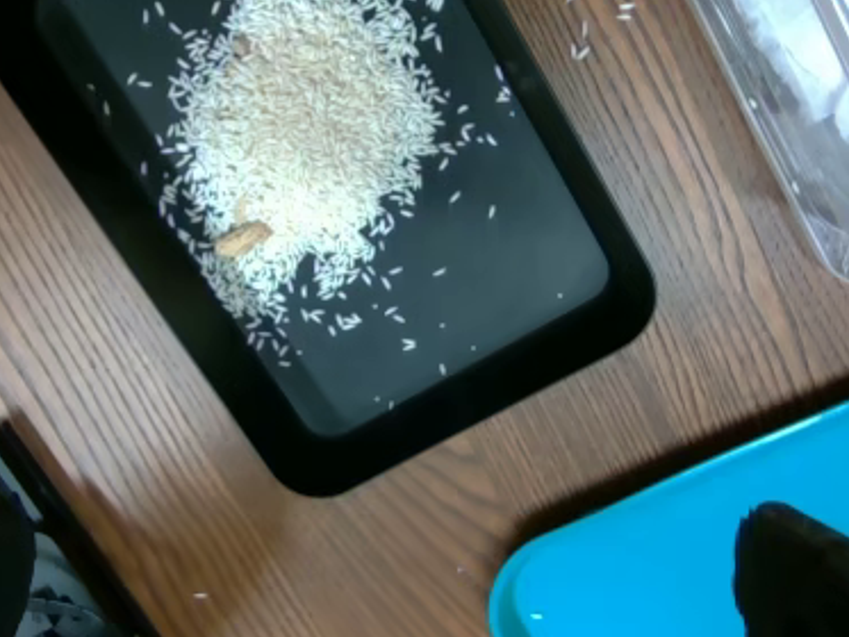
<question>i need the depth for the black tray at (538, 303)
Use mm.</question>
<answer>347 millimeters.</answer>
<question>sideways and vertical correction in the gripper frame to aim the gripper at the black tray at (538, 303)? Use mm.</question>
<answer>Right by 70 millimeters, then down by 94 millimeters.</answer>
